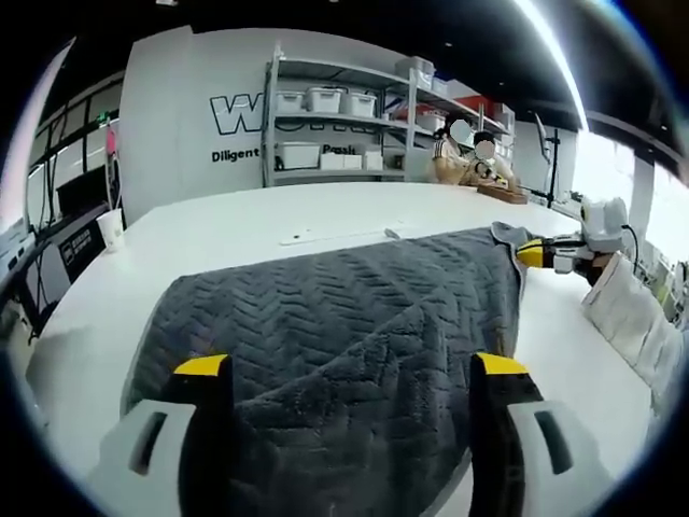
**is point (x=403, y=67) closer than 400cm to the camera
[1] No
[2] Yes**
2

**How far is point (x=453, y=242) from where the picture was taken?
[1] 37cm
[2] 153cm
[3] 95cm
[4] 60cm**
1

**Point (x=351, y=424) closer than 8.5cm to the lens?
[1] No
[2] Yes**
1

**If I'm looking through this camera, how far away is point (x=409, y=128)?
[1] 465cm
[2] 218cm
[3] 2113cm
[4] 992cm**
2

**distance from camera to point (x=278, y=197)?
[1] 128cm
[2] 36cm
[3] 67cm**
3

